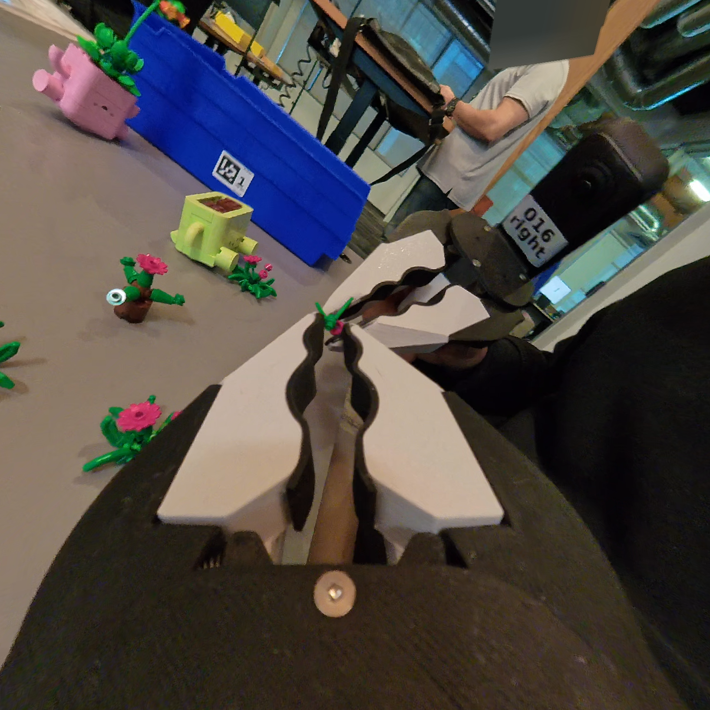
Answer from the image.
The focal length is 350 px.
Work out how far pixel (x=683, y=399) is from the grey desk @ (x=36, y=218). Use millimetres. 377 millimetres
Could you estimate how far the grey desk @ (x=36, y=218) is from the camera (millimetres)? 196 millimetres
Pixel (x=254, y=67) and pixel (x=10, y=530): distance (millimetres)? 4750 millimetres
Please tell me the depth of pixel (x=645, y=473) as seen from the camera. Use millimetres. 188 millimetres
